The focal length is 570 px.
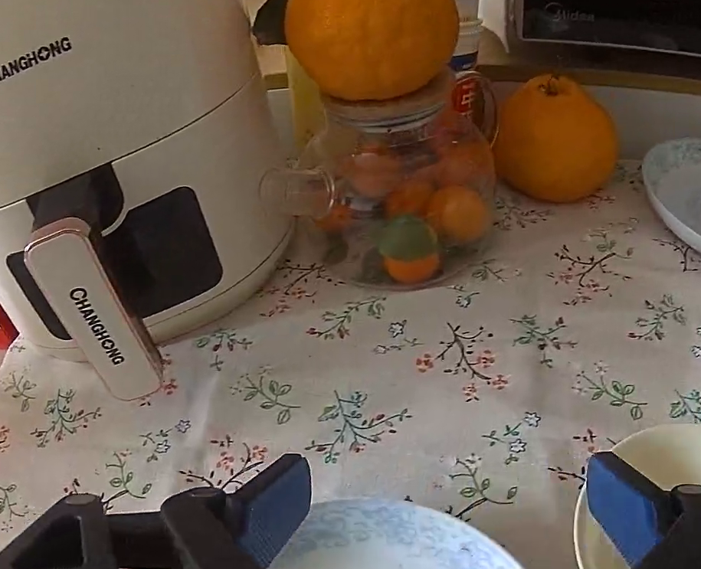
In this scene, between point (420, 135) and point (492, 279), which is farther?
point (492, 279)

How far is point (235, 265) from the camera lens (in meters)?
0.358

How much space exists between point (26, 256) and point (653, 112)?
503mm

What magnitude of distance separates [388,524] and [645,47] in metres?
0.393

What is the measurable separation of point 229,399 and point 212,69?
188mm

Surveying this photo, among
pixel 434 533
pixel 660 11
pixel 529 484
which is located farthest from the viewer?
pixel 660 11

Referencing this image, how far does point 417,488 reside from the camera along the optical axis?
0.888 ft

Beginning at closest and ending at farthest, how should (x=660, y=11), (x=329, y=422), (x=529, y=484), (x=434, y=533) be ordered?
(x=434, y=533) < (x=529, y=484) < (x=329, y=422) < (x=660, y=11)

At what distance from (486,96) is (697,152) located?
8.36 inches

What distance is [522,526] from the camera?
246 mm

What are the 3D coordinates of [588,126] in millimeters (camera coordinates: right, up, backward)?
(172, 120, -384)

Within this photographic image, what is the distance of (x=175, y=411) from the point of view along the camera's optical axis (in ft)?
1.078

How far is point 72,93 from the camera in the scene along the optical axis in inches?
9.92

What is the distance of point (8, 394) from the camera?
1.177 feet

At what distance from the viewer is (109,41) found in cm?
24.7

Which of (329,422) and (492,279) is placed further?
(492,279)

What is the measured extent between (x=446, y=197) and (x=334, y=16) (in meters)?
0.140

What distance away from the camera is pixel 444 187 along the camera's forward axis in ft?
1.161

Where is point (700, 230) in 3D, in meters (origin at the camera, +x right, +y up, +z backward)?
(0.266, 0.046, -0.378)

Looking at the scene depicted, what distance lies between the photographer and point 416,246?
354mm

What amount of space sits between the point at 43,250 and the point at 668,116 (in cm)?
50.5

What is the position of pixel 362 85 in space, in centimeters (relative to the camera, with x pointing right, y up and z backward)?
(0.4, 10.7, -29.3)

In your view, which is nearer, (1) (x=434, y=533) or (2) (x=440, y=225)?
(1) (x=434, y=533)
